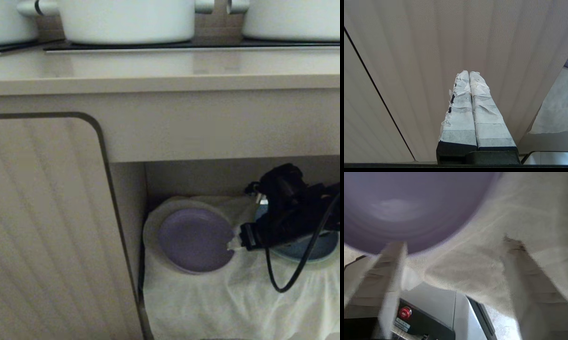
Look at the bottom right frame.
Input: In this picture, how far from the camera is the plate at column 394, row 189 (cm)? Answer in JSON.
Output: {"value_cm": 17.1}
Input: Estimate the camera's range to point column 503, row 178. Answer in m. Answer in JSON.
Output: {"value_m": 0.142}
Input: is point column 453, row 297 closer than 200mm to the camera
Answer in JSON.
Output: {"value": false}
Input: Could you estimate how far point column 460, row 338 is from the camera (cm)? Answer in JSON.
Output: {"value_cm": 44.8}
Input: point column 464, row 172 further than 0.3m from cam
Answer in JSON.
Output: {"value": false}
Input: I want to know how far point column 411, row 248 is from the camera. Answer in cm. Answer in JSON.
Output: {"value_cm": 17.4}
